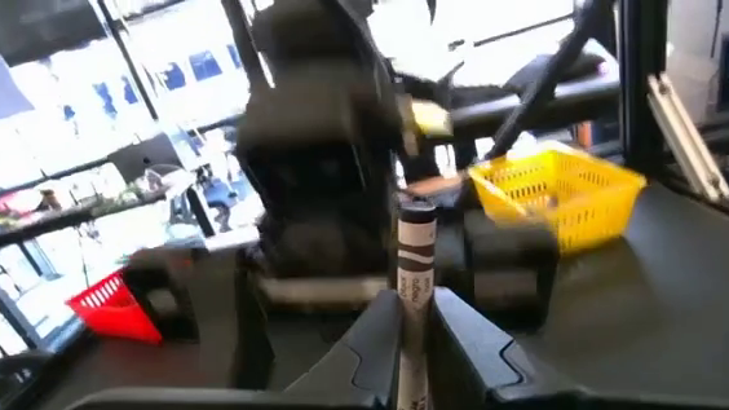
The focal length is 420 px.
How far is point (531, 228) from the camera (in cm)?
15.3
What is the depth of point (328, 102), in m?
0.137
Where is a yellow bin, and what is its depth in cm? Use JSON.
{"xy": [552, 183], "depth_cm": 50.7}
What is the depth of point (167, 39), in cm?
294.3
